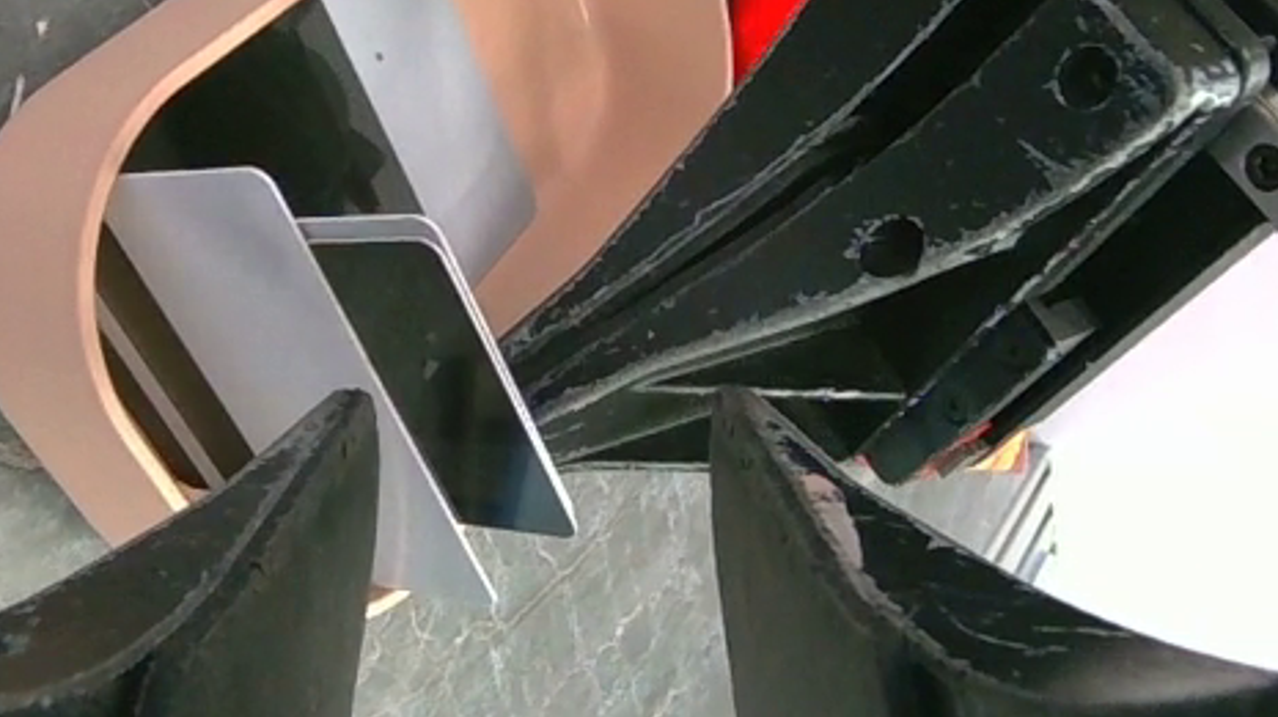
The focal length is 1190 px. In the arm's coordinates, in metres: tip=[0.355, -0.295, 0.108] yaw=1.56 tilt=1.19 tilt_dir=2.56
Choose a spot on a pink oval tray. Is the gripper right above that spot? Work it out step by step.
Pink oval tray: pixel (17, 317)
Where the gripper would land: (153, 384)
Error right in the picture ≈ -0.029 m
Error up in the picture ≈ 0.012 m
Picture right, in the arm's axes = (cos(yaw), sin(yaw)) = (cos(1.56), sin(1.56)) = (0.011, 1.000)
Picture up, in the arm's axes = (-sin(yaw), cos(yaw)) = (-1.000, 0.011)
Move = error right · picture right + error up · picture up = -0.029 · (0.011, 1.000) + 0.012 · (-1.000, 0.011) = (-0.012, -0.029) m
New position = tip + move = (0.355, -0.295) + (-0.012, -0.029) = (0.343, -0.324) m
Length of the move = √((-0.012)² + (-0.029)²) = 0.031 m
Lined up (within 0.02 m)? 0.031 ≥ 0.02, so no
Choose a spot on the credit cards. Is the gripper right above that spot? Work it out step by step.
Credit cards: pixel (262, 292)
Where the gripper would land: (153, 384)
Error right in the picture ≈ -0.003 m
Error up in the picture ≈ 0.015 m
Picture right, in the arm's axes = (cos(yaw), sin(yaw)) = (cos(1.56), sin(1.56)) = (0.011, 1.000)
Picture up, in the arm's axes = (-sin(yaw), cos(yaw)) = (-1.000, 0.011)
Move = error right · picture right + error up · picture up = -0.003 · (0.011, 1.000) + 0.015 · (-1.000, 0.011) = (-0.015, -0.003) m
New position = tip + move = (0.355, -0.295) + (-0.015, -0.003) = (0.340, -0.298) m
Length of the move = √((-0.015)² + (-0.003)²) = 0.015 m
Lined up (within 0.02 m)? 0.015 < 0.02, so yes
